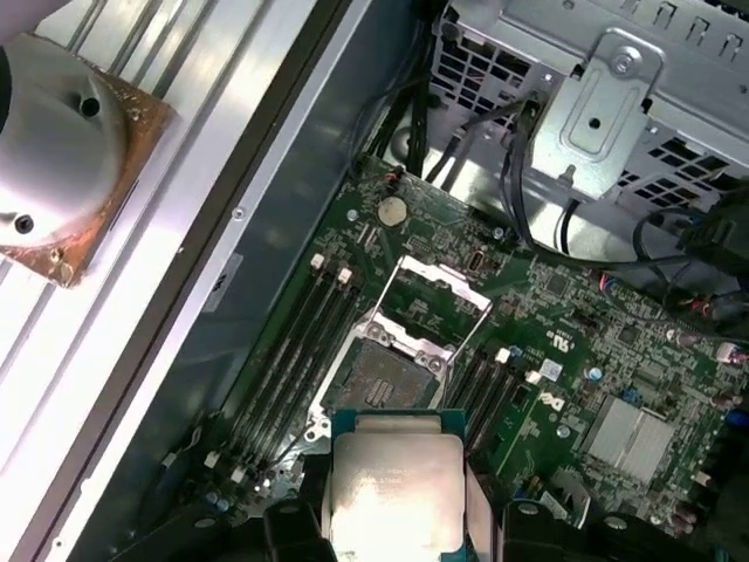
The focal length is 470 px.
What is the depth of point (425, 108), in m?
0.33
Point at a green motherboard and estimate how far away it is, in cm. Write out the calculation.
Position in the image: (583, 395)
Edges: (281, 297), (678, 500)
Span in the image = √((678 - 281)² + (500 - 297)²) = 446 px
True span ≈ 29.8 cm
Depth = focal length × true span / span in the image = 470 × 29.8 / 446 = 31.4 cm
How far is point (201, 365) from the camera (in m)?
0.24
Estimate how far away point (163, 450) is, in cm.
25.9
